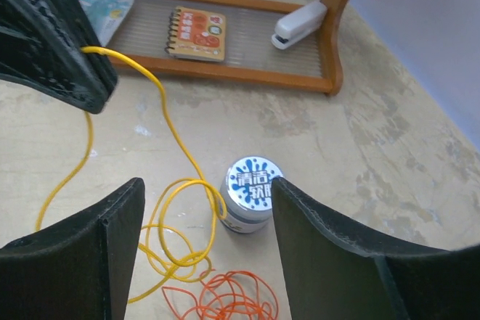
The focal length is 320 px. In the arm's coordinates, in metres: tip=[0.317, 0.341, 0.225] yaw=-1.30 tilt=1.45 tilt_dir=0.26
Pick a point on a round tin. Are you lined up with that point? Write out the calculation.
Round tin: pixel (253, 171)
Where the gripper would land, going straight down: (186, 272)
Error right in the image ≈ 0.061 m
Error up in the image ≈ 0.085 m
Image right, in the arm's axes = (cos(yaw), sin(yaw)) = (cos(-1.30), sin(-1.30)) = (0.267, -0.964)
Image up, in the arm's axes = (-sin(yaw), cos(yaw)) = (0.964, 0.267)
Move = error right · image right + error up · image up = 0.061 · (0.267, -0.964) + 0.085 · (0.964, 0.267) = (0.098, -0.036) m
New position = tip + move = (0.317, 0.341) + (0.098, -0.036) = (0.415, 0.305) m
Distance to move = √(0.098² + (-0.036)²) = 0.104 m
Lined up (within 0.02 m)? 0.104 ≥ 0.02, so no
